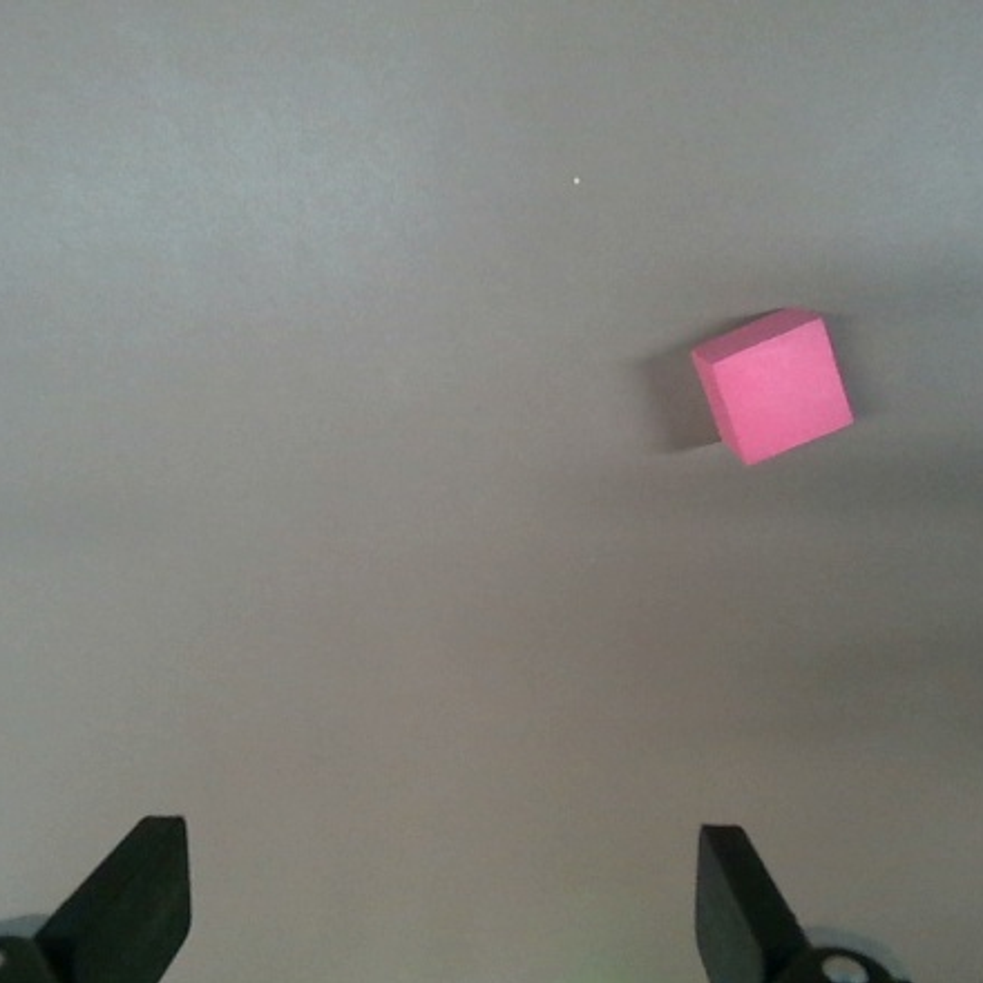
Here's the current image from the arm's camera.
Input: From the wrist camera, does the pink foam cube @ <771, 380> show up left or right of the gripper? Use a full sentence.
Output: To grasp the pink foam cube @ <771, 380>, the jaws have to slide right.
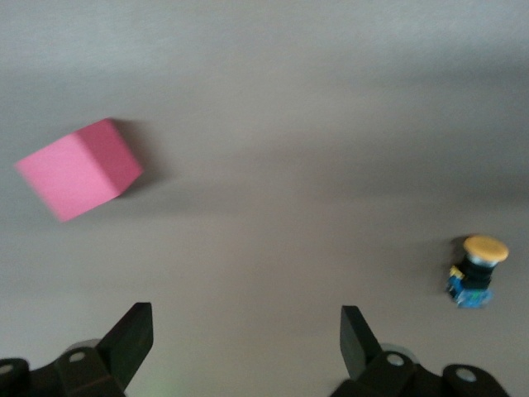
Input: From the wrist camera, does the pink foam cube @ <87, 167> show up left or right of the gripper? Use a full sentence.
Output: To grasp the pink foam cube @ <87, 167>, the jaws have to slide left.
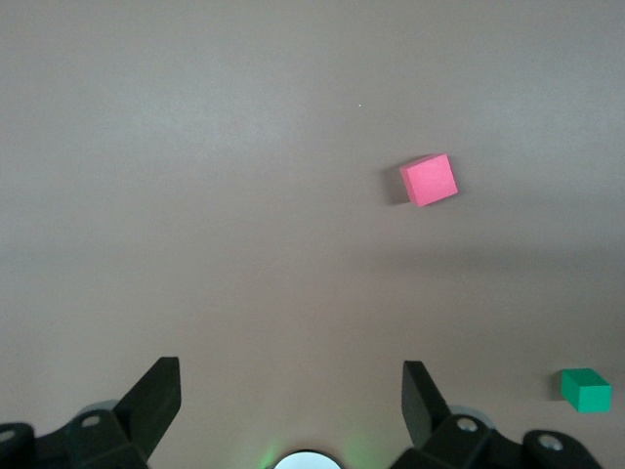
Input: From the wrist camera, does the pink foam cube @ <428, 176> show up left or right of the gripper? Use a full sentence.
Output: To grasp the pink foam cube @ <428, 176>, the jaws have to slide right.
